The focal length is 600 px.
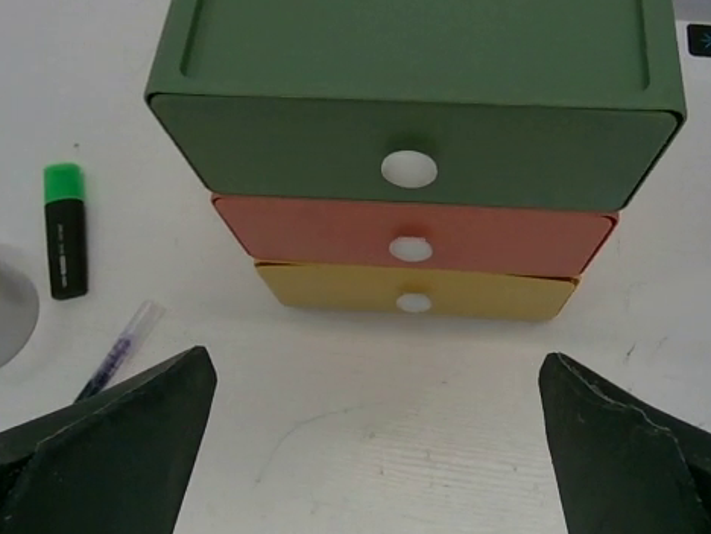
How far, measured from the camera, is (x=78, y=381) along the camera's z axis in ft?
1.348

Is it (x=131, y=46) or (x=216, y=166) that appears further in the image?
(x=131, y=46)

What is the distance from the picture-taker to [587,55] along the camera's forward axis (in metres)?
0.204

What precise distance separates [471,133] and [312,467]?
0.243m

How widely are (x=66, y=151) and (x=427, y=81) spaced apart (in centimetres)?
38.0

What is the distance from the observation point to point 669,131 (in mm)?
200

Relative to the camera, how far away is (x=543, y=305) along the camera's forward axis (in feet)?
1.178

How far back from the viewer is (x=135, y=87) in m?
0.509

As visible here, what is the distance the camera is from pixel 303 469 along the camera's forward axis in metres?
0.370

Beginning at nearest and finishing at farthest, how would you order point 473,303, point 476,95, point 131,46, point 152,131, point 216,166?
point 476,95
point 216,166
point 473,303
point 152,131
point 131,46

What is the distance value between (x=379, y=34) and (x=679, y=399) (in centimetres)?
29.6

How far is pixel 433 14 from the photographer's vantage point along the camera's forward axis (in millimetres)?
218

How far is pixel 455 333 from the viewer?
394mm

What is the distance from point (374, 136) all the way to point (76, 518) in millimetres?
167

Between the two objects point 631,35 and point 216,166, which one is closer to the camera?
point 631,35

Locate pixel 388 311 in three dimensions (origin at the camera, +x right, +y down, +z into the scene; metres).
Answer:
(0.022, 0.030, 0.399)

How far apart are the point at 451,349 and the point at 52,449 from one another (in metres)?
0.324

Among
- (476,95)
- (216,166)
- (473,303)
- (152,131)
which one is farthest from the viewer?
(152,131)

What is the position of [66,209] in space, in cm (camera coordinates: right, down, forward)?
(-20.9, -4.1, 44.9)

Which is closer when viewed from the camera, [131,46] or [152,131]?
[152,131]

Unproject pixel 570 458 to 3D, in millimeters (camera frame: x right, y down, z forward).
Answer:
(46, 41, 123)

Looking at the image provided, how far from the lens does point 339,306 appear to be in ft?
1.320

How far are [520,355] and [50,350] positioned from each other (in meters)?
0.321
